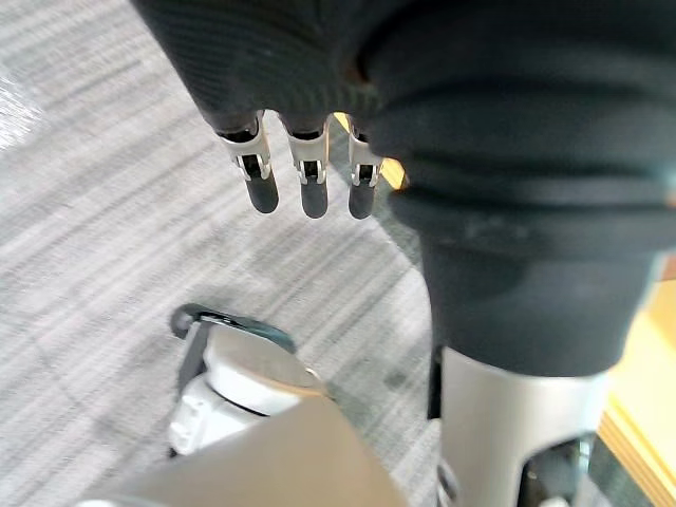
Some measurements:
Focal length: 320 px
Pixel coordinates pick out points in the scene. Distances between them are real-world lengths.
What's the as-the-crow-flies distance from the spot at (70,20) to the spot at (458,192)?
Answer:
They're about 77 cm apart.
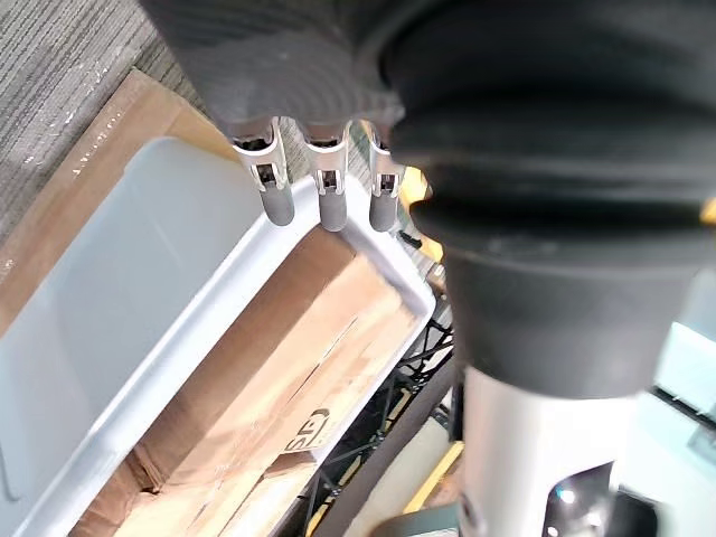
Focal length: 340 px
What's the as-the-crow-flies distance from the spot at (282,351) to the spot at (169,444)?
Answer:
They're about 11 cm apart.
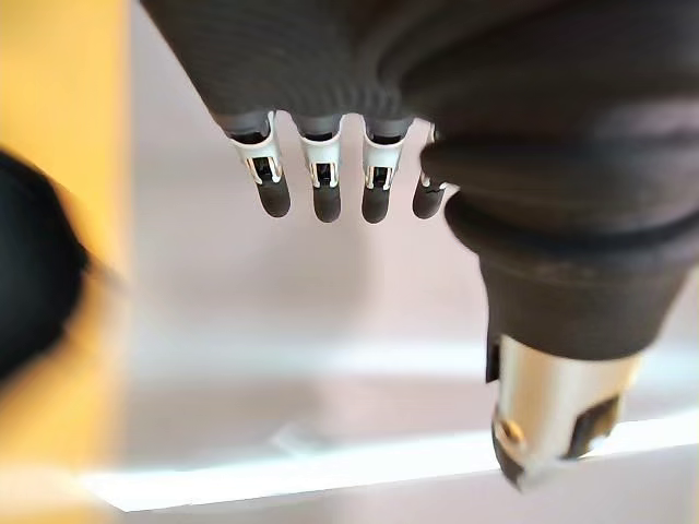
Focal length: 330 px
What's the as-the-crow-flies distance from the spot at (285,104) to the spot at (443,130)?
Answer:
They're about 4 cm apart.
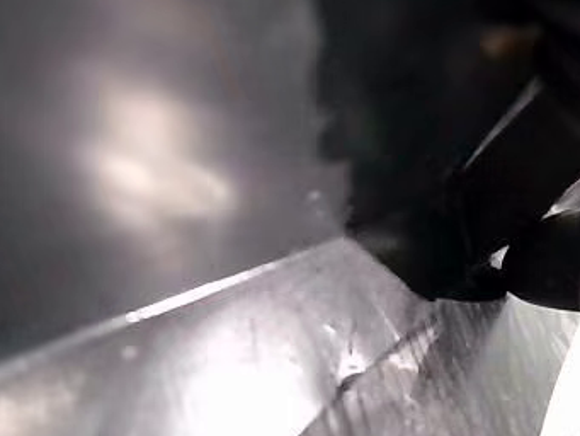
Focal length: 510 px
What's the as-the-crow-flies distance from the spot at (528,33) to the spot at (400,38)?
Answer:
They're about 2 cm apart.
